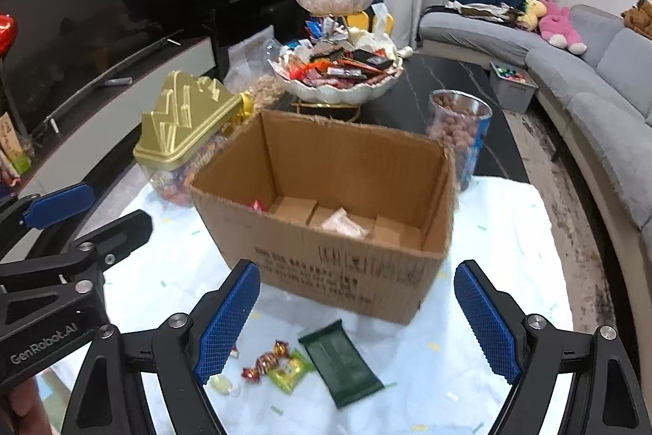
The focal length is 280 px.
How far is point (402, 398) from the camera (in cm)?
22.3
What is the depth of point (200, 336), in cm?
6.4
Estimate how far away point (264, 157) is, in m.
0.362
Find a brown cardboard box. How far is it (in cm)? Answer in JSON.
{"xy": [308, 168], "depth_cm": 36.3}
